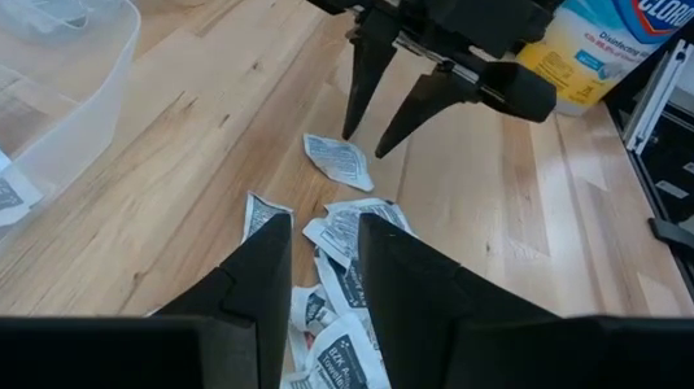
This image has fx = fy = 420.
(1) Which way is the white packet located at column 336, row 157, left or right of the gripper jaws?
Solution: Right
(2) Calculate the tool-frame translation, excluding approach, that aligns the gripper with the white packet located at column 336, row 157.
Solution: Right: 2.4 cm, down: 4.7 cm
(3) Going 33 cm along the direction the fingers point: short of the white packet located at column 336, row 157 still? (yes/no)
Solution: No
